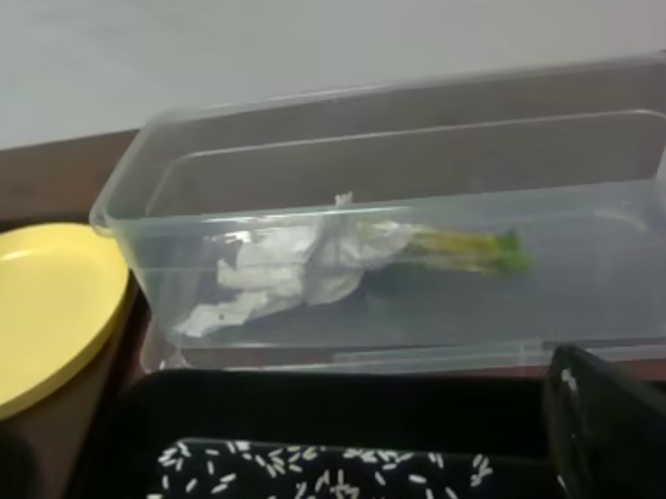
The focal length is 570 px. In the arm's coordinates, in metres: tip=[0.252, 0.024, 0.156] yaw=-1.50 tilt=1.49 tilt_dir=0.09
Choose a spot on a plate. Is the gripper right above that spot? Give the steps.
Plate: at (14, 302)
Spot straight below the gripper: below the image
Offset right in the image ≈ -0.208 m
Offset up in the image ≈ 0.244 m
Image right, in the arm's axes = (cos(yaw), sin(yaw)) = (cos(-1.50), sin(-1.50)) = (0.071, -0.997)
Image up, in the arm's axes = (-sin(yaw), cos(yaw)) = (0.997, 0.071)
Move = offset right * image right + offset up * image up = -0.208 * (0.071, -0.997) + 0.244 * (0.997, 0.071) = (0.228, 0.225) m
Target = tip + move = (0.252, 0.024) + (0.228, 0.225) = (0.480, 0.249) m
Distance to move = sqrt(0.228^2 + 0.225^2) = 0.320 m
Lined up (within 0.02 m)? 0.320 >= 0.02, so no
